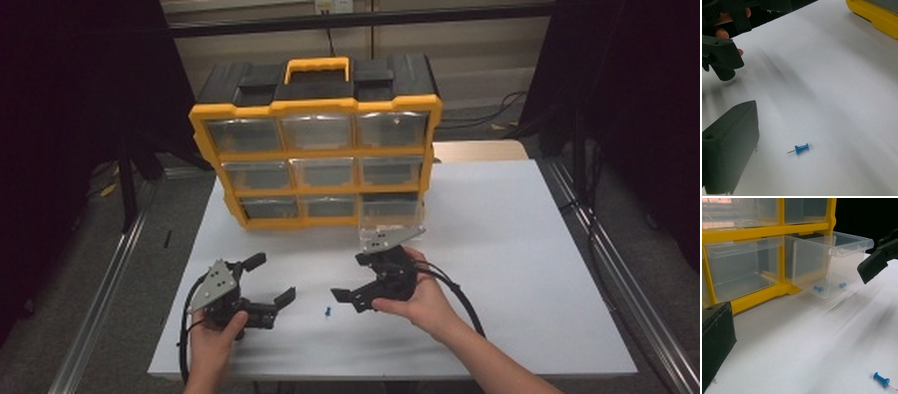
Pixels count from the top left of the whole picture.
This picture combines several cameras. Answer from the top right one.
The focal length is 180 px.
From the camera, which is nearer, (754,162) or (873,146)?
(873,146)

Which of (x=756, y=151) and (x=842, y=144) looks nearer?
(x=842, y=144)

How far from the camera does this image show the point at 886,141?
161 millimetres

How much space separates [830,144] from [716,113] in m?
0.16

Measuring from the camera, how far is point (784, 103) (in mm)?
226

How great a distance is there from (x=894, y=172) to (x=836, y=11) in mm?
297

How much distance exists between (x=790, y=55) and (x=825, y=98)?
11.1 centimetres

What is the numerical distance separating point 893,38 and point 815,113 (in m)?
0.16

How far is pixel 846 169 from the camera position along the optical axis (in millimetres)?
156

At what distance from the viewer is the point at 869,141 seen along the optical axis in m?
0.17

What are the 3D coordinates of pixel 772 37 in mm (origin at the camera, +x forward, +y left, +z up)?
(335, 50, 112)

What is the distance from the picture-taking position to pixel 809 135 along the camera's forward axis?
18.8 centimetres

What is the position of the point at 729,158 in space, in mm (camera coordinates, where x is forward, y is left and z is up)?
(65, 25, -21)

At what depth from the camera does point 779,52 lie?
0.982 ft

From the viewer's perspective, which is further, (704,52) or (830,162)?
(830,162)

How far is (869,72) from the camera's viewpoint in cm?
22.0

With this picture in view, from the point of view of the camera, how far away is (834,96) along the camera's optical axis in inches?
8.33
